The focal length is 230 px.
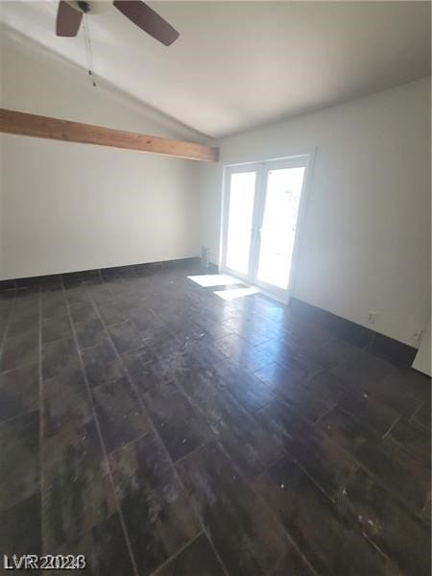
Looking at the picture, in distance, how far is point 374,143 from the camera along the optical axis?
2.18m

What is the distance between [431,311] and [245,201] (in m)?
2.95

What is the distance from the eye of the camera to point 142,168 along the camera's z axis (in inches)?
157

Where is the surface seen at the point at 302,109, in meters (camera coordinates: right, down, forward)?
(1.00, -2.05, 2.60)

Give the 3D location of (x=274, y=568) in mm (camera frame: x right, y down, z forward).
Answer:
(235, 1138, 917)

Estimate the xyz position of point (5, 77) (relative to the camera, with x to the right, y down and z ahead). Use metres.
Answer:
(-2.61, -2.61, 2.81)

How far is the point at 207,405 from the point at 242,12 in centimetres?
290

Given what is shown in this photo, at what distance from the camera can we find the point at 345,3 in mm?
1461

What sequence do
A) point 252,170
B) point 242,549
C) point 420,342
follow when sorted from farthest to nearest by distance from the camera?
1. point 252,170
2. point 420,342
3. point 242,549

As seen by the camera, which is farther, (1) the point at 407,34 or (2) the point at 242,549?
(1) the point at 407,34

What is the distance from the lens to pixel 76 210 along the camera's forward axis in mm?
3564

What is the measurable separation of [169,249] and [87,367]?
314 cm

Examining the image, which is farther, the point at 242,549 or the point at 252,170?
the point at 252,170

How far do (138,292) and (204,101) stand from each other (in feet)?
9.01

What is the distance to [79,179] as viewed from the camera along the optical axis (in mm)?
3482

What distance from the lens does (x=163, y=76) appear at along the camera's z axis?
8.75 feet

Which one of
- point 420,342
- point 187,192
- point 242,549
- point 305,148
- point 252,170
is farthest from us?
point 187,192

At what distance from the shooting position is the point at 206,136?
412 centimetres

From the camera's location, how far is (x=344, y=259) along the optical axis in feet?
8.46

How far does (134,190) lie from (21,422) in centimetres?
363

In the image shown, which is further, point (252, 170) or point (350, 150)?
point (252, 170)

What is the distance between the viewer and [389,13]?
146 centimetres

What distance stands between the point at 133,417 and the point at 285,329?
185 centimetres
